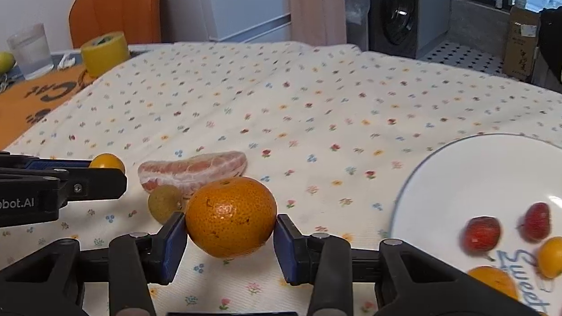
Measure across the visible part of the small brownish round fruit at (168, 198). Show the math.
True span ≈ 2.6 cm
Opposite edges: (150, 213), (179, 191)
Apparent span = √((179 − 150)² + (213 − 191)²) = 36 px
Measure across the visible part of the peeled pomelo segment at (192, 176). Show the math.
True span ≈ 8.3 cm
Opposite edges: (140, 183), (245, 169)
Apparent span = √((245 − 140)² + (183 − 169)²) = 106 px
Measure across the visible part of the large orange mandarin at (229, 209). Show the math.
True span ≈ 3.4 cm
Opposite edges: (221, 179), (242, 255)
Apparent span = √((242 − 221)² + (255 − 179)²) = 79 px
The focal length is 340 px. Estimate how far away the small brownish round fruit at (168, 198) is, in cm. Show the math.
Depth = focal length × true span / apparent span = 340 × 2.6 / 36 = 24.6 cm
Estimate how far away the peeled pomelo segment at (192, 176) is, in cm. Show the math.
Depth = focal length × true span / apparent span = 340 × 8.3 / 106 = 26.6 cm
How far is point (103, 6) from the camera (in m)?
1.110
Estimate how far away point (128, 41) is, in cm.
107.9
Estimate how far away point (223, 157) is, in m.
0.257
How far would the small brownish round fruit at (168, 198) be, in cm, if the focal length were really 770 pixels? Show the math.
Depth = focal length × true span / apparent span = 770 × 2.6 / 36 = 55.6 cm
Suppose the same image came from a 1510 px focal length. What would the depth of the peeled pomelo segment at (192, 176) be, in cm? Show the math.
Depth = focal length × true span / apparent span = 1510 × 8.3 / 106 = 118.2 cm
